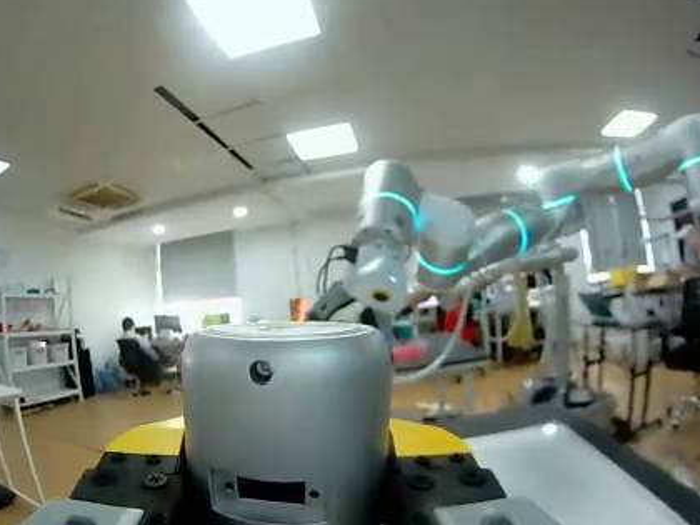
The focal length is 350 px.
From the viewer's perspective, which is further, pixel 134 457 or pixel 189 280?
pixel 189 280

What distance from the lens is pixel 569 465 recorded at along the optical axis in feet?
1.356

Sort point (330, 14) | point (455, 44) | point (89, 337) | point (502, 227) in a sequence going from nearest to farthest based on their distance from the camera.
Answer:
1. point (502, 227)
2. point (330, 14)
3. point (455, 44)
4. point (89, 337)

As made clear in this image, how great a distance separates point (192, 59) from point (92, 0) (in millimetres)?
815

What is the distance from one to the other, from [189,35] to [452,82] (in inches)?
77.91

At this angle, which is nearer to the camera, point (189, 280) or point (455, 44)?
point (455, 44)

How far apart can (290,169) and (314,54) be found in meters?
1.979

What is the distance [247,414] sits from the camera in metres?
0.068

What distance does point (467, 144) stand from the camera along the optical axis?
12.218 feet

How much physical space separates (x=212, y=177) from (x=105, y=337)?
119.23 inches

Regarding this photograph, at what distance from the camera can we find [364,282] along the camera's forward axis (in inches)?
18.47

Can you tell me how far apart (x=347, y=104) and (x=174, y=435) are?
9.786ft

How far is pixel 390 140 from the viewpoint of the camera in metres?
3.522

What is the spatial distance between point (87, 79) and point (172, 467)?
258.4cm

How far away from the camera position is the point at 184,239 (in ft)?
17.044

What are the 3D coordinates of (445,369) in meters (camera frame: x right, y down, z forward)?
(0.440, 0.469, 1.496)

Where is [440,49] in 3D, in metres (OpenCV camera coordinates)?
(0.690, -1.480, 2.101)

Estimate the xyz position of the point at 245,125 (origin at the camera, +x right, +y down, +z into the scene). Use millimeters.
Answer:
(-869, -1195, 2804)

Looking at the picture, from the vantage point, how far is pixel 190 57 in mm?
1797

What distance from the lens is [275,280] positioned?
16.874ft

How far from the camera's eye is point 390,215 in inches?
21.24

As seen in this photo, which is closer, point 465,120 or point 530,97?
point 530,97

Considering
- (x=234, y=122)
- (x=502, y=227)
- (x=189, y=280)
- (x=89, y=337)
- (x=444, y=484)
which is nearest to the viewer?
(x=444, y=484)
